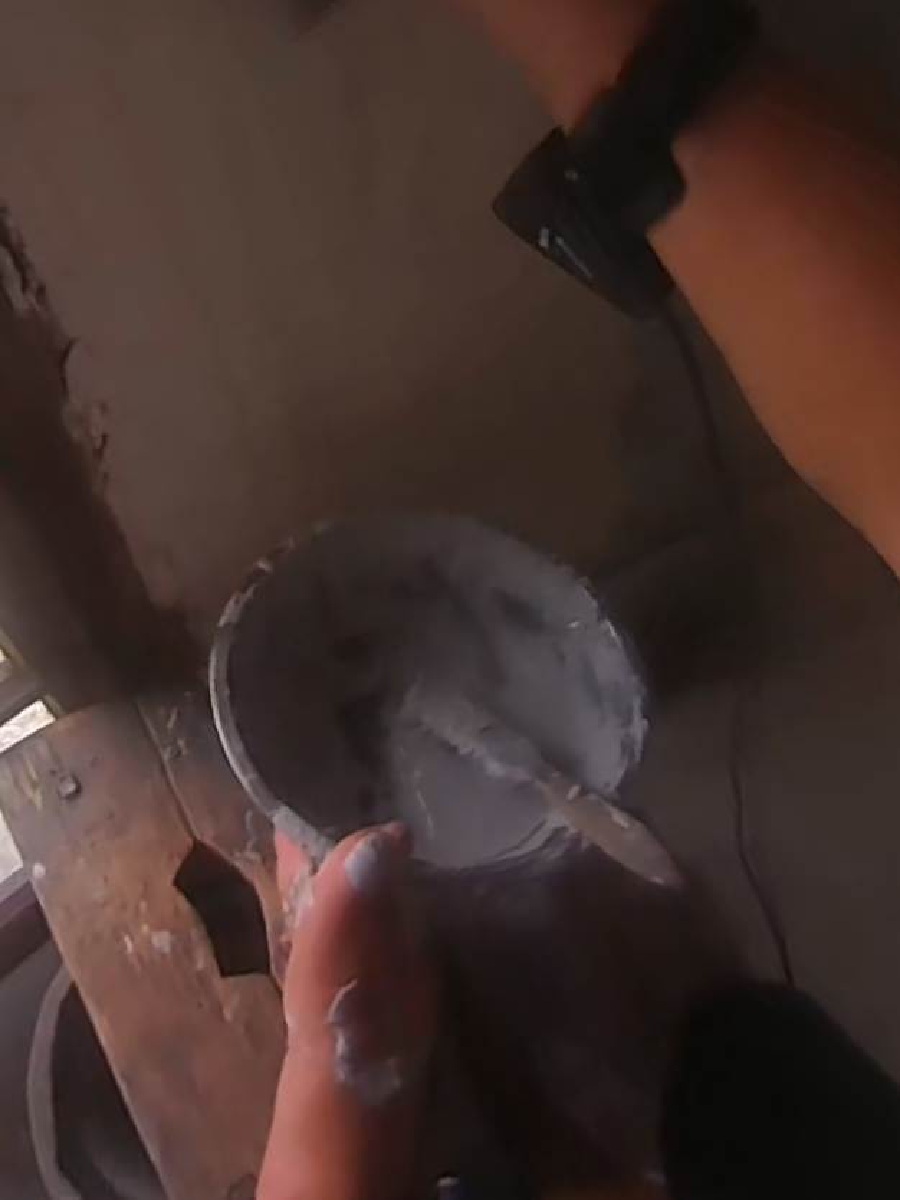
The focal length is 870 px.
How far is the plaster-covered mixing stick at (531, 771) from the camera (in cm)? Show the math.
Opposite edges: (410, 689), (682, 877)
True size ~ 15.4 cm
Size in the image = sqrt((682 - 410)**2 + (877 - 689)**2) = 331 px
Distance = focal length * true size / size in the image = 870 * 15.4 / 331 = 40.5 cm
